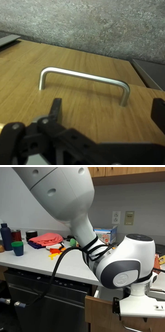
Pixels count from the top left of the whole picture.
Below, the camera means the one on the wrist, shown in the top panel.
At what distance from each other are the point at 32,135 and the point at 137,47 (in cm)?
93.6

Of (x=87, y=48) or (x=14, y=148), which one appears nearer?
(x=14, y=148)

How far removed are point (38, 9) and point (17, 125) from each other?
35.43 inches

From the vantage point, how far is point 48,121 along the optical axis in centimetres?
11.4

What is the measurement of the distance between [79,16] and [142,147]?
2.912 ft

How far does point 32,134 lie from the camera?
11.0 cm

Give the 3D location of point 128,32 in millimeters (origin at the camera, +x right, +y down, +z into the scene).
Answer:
(246, -270, 921)

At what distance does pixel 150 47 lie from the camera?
94.9 centimetres

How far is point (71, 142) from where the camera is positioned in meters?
0.087

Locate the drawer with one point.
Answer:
[1, 91]

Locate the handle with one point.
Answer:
[84,75]

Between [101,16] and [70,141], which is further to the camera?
[101,16]

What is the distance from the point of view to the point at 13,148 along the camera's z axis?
0.087 m

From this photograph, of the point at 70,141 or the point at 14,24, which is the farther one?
the point at 14,24

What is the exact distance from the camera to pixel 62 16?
2.930 ft

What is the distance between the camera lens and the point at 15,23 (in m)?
0.912

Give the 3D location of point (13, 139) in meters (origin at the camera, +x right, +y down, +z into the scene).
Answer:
(-0.039, 0.033, 0.094)

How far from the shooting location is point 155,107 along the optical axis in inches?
6.12
